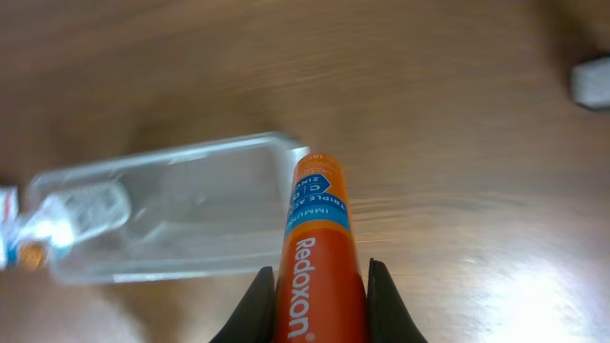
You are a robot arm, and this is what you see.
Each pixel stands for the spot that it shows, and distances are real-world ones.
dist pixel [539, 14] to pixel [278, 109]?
I get 28.9 centimetres.
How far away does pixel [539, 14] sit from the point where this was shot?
The depth is 30.7 centimetres.
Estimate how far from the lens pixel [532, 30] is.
The camera is 31.0 centimetres from pixel [532, 30].
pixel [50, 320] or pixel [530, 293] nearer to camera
Pixel [530, 293] is closer to the camera.
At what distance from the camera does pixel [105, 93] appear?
It's 43.5 centimetres away.
